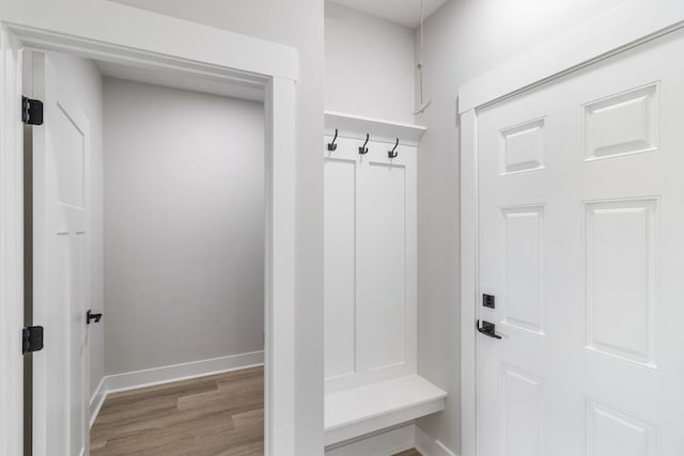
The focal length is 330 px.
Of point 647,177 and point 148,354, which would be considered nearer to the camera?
point 647,177

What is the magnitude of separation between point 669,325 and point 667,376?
0.55ft

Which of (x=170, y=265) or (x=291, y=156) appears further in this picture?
(x=170, y=265)

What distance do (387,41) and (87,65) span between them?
2011 mm

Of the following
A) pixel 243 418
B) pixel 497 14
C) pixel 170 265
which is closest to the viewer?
pixel 497 14

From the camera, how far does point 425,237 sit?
208cm

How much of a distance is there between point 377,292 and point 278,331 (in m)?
0.89

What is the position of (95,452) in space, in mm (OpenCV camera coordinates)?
(-1527, 1391, 2025)

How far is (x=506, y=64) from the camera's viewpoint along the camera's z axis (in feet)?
5.08

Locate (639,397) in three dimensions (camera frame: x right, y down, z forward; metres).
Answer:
(1.03, 0.59, 1.13)

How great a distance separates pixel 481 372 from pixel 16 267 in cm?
195

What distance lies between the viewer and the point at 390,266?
2.08 meters

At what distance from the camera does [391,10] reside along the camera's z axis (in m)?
1.98

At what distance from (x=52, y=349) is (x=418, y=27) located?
2.50m

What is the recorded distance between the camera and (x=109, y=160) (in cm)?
271

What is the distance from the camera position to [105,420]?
235cm

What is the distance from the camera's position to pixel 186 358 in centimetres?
299

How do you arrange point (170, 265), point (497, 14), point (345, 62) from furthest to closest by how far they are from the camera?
point (170, 265) → point (345, 62) → point (497, 14)

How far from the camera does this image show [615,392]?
1192 mm

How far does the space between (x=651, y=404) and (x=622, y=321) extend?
10.5 inches

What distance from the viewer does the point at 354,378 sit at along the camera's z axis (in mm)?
1964

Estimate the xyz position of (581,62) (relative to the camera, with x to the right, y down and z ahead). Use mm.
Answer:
(919, -635, 1252)

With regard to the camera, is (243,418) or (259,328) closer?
(243,418)
